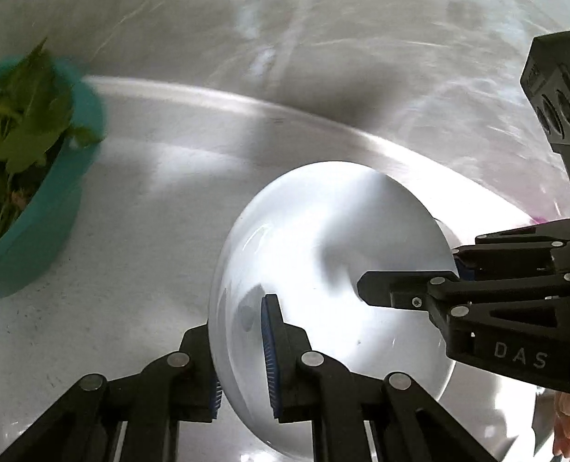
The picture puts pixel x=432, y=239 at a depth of 13.6 cm.
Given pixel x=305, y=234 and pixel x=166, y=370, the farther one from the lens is pixel x=305, y=234.
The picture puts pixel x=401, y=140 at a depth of 20.4 cm.
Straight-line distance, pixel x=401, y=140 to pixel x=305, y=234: 12.7 cm.
